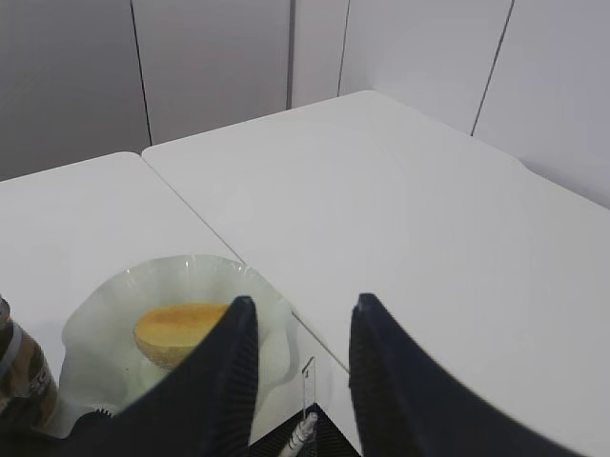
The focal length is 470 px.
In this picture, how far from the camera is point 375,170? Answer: 84.7 centimeters
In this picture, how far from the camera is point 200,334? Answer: 45.0 centimeters
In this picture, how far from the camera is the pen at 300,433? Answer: 31.5 centimeters
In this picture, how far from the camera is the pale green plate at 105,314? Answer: 48.7 centimeters
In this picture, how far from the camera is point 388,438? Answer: 7.9 centimeters
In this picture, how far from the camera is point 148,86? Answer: 123.0 centimeters
